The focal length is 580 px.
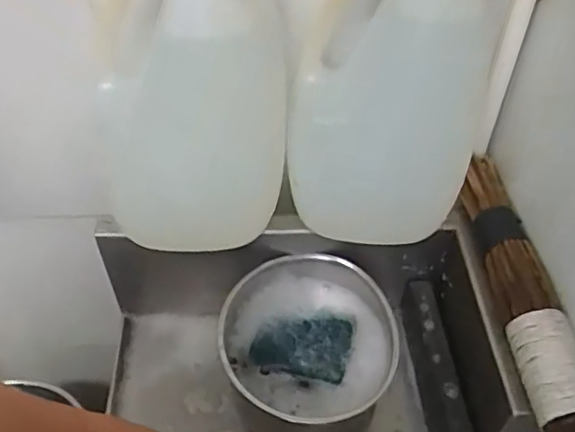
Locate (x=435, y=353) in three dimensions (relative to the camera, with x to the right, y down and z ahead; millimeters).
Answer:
(155, 144, 603)

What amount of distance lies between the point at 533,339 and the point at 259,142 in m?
0.299

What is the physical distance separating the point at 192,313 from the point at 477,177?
36.1 centimetres

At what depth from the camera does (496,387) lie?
1.645ft

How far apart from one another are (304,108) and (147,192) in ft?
0.841

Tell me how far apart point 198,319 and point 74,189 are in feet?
0.728

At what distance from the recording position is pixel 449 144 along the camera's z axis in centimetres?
51.1

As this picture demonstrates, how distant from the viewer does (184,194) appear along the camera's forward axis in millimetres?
674

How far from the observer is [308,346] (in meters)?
0.587

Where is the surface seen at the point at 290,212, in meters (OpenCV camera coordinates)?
(0.003, -0.004, 0.631)

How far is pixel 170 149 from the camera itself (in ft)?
2.052

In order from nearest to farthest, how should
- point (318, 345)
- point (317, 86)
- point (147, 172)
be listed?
1. point (317, 86)
2. point (318, 345)
3. point (147, 172)

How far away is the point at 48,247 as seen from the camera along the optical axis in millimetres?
857

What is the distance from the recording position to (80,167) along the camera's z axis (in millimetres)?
694

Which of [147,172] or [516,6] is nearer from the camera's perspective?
[516,6]

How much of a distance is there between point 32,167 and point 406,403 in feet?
1.687

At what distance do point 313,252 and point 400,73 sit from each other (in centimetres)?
21.6

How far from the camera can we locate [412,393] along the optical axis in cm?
63.5

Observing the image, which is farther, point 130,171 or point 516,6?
point 130,171

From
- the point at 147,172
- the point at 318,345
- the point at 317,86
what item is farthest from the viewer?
the point at 147,172

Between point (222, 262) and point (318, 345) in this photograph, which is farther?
point (222, 262)

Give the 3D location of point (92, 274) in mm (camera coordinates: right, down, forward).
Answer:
(-296, 88, 882)

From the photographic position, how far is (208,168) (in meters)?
0.625
